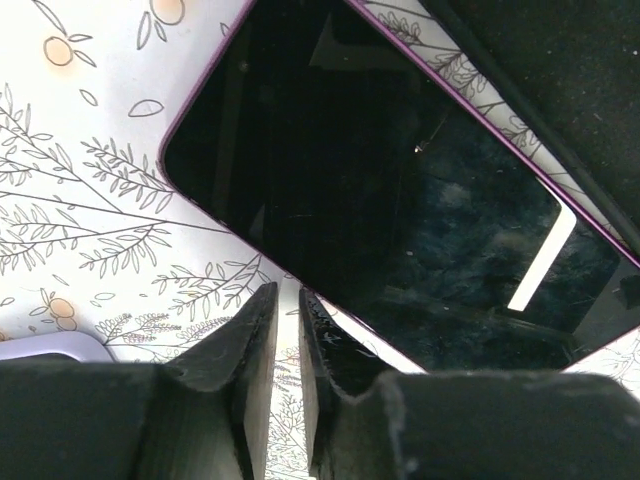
the spot at pixel (220, 311) camera range (m) = 0.158
spatial distance the spot at pixel (143, 195) to the spot at pixel (220, 311) (m) = 0.050
real distance the spot at pixel (511, 76) to the spot at pixel (243, 343) (m) = 0.092
